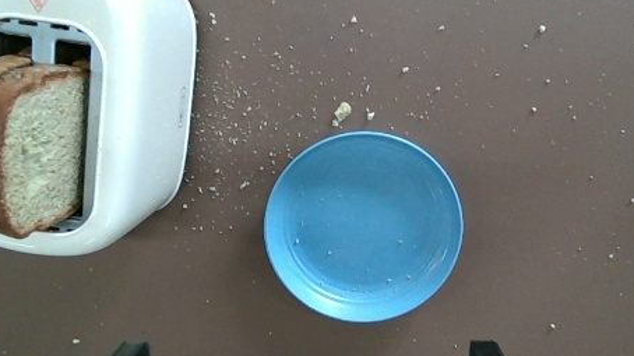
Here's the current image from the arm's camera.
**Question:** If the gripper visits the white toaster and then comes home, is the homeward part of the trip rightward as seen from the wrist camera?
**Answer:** yes

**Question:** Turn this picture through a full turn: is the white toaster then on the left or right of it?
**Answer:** left

